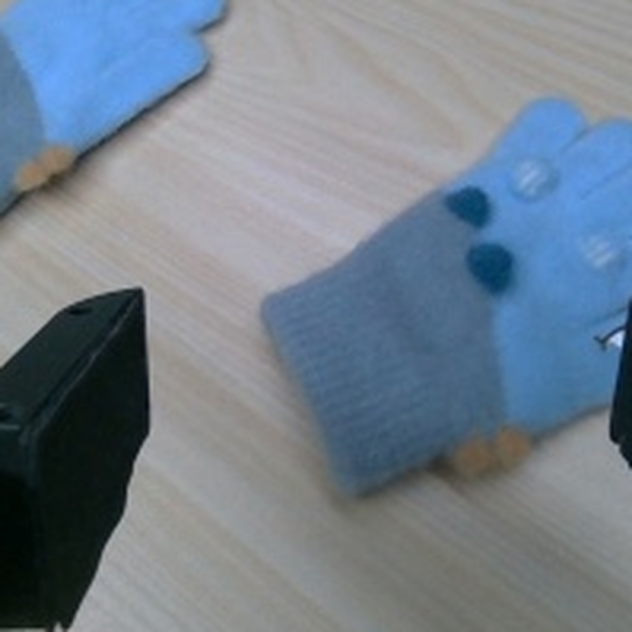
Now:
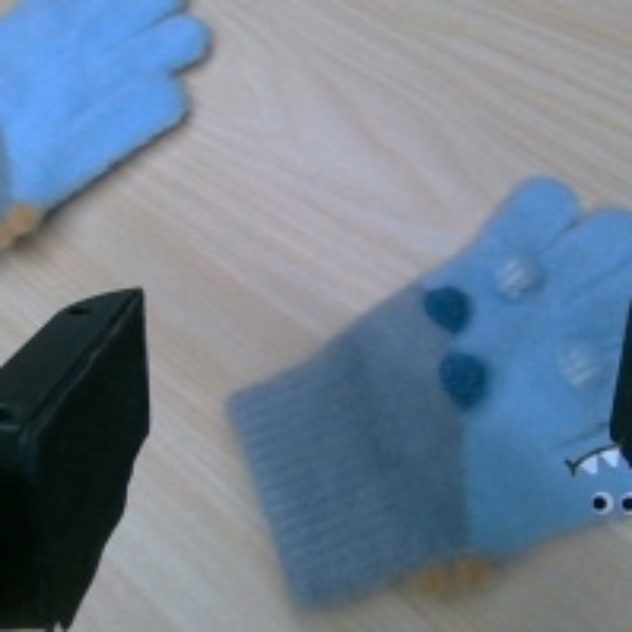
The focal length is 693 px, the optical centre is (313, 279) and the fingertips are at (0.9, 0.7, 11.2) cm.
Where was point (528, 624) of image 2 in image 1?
[571, 495]
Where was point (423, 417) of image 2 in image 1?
[453, 305]
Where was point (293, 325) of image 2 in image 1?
[318, 241]
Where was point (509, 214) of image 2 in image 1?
[521, 129]
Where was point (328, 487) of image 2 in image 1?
[367, 369]
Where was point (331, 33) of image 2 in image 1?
out of view
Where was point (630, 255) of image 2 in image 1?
out of view
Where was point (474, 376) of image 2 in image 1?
[501, 261]
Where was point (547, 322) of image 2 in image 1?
[565, 216]
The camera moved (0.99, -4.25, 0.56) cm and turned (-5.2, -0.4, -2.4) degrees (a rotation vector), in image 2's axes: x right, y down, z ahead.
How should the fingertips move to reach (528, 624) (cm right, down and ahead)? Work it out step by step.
In image 1: (571, 495)
Lens distortion: small
Corrected for the turn = (571, 495) rotated by (5.2, 0.4, 2.4) degrees = (562, 439)
Disparity in y = 439 − 624 = -185 px
Pixels from centre = 439 − 279 = 160 px
Depth = (focal length × move down − pixels from centre × move ahead) / disparity = (693 × (-4.25) − 160 × 0.56) / (-185) = (-2945.25 − 89.6) / (-185) = -3034.85 / (-185) = 16.4 cm
Right of the camera = (x − centre x) × depth / focal length = (528 − 313) × 16.4 / 693 = 5.1 cm
Down from the camera = (y − centre y) × depth / focal length = (624 − 279) × 16.4 / 693 = 8.2 cm
From the fingertips = (right, down, depth) − fingertips = (5.1, 8.2, 16.4) − (0.9, 0.7, 11.2) = (4.2, 7.5, 5.2) cm
Between the fingers? no
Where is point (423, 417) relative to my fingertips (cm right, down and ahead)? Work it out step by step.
In image 1: (453, 305)
Lens distortion: small
Corrected for the turn = (453, 305) rotated by (5.2, 0.4, 2.4) degrees = (458, 248)
Disparity in y = 248 − 417 = -169 px
Pixels from centre = 248 − 279 = -31 px
Depth = (focal length × move down − pixels from centre × move ahead) / disparity = (693 × (-4.25) − (-31) × 0.56) / (-169) = (-2945.25 − (-17.36)) / (-169) = -2927.89 / (-169) = 17.3 cm
Right of the camera = (x − centre x) × depth / focal length = (423 − 313) × 17.3 / 693 = 2.7 cm
Down from the camera = (y − centre y) × depth / focal length = (417 − 279) × 17.3 / 693 = 3.4 cm
From the fingertips = (right, down, depth) − fingertips = (2.7, 3.4, 17.3) − (0.9, 0.7, 11.2) = (1.8, 2.7, 6.1) cm
Between the fingers? no
